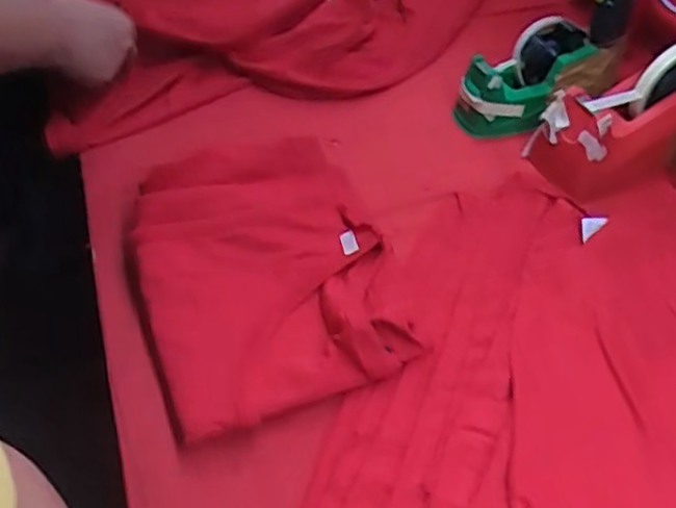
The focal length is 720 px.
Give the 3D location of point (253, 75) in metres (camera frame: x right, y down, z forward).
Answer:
(-0.092, -0.194, 0.785)

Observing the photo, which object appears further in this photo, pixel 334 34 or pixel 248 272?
pixel 334 34

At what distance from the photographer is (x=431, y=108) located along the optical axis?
2.869 ft

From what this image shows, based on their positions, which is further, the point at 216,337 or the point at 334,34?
the point at 334,34

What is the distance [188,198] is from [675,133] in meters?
0.458

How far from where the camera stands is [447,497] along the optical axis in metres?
0.491

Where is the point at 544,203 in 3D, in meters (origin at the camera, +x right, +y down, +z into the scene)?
(0.192, -0.047, 0.670)

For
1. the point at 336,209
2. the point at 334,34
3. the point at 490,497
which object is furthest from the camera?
the point at 334,34

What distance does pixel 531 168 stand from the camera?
697 mm

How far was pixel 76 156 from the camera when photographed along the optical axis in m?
0.717

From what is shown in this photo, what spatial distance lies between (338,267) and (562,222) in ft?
0.688

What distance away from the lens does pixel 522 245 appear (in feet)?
2.093

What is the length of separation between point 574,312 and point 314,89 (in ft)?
1.175

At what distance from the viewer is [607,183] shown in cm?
68.8

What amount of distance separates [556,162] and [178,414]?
0.405 m

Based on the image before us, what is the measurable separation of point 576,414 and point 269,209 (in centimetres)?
29.6

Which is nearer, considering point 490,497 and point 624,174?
point 490,497

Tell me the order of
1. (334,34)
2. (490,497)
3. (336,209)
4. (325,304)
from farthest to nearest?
(334,34) > (336,209) > (325,304) > (490,497)

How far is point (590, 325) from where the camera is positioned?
0.581 m

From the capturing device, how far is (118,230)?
622 millimetres

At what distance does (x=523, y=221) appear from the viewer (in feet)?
2.155

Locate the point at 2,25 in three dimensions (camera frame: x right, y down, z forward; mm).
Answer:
(-355, -241, 763)

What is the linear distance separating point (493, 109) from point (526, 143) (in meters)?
0.048
